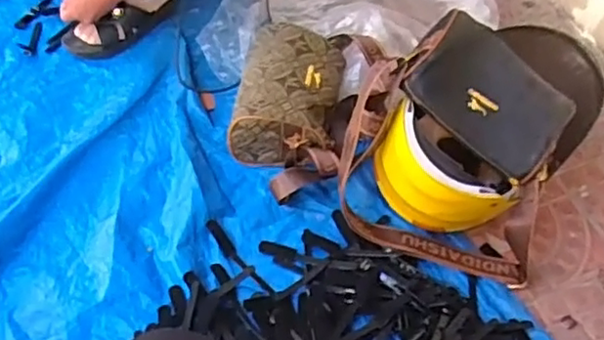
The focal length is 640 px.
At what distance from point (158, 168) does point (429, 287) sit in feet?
1.450

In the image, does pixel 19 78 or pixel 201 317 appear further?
pixel 19 78

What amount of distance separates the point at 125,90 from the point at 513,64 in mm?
627

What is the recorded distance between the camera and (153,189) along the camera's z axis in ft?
3.123

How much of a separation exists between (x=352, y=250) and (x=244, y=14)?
50.7 cm

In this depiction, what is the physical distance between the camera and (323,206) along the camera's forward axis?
3.146ft

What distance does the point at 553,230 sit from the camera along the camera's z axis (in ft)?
3.208

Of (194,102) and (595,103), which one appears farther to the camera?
(194,102)

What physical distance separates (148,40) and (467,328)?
0.748 m

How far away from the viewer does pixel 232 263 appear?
891mm

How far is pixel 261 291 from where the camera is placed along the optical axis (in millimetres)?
870

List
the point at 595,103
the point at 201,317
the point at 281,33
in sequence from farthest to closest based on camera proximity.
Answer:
1. the point at 281,33
2. the point at 595,103
3. the point at 201,317

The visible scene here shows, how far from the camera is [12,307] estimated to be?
83.6 cm

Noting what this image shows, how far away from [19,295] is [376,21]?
69.3 centimetres

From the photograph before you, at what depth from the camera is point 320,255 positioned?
2.933 feet

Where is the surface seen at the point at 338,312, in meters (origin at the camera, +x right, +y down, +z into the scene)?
(0.048, 0.185, 0.834)

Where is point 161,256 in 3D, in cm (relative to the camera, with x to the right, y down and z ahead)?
(-19.3, 11.9, 88.3)

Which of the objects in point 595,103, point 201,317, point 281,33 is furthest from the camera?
point 281,33

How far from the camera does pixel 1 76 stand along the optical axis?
1088 millimetres

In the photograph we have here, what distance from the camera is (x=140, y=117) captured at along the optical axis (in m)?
1.061

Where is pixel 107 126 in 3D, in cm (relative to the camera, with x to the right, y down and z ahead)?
(-30.7, -6.9, 101.4)

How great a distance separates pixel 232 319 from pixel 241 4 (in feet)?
2.019

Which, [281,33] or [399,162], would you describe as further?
[281,33]
